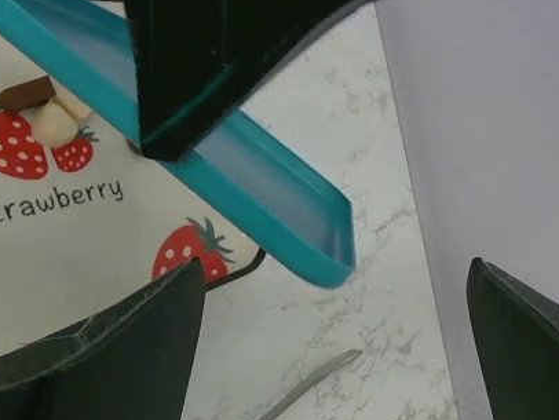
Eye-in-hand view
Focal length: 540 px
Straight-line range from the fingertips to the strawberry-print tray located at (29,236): 31 cm.
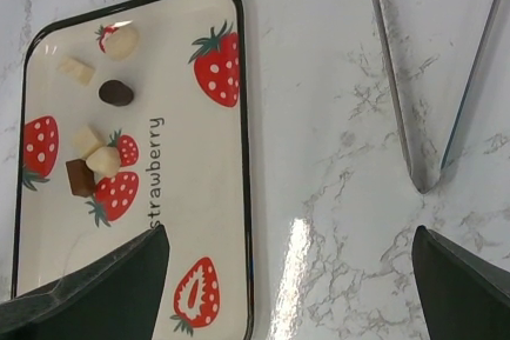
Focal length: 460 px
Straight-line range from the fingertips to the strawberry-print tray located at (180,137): 31 cm.
